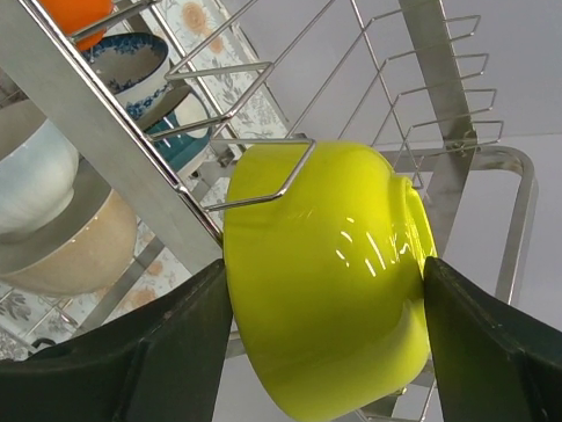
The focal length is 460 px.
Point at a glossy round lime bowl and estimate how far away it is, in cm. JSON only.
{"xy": [325, 259], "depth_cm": 12.7}
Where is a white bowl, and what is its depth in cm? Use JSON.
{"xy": [19, 177], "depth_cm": 29.0}
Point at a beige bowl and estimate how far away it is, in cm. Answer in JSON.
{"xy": [78, 255], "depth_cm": 32.7}
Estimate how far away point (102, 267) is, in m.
0.35
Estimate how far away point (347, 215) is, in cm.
13.2
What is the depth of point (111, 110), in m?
0.11
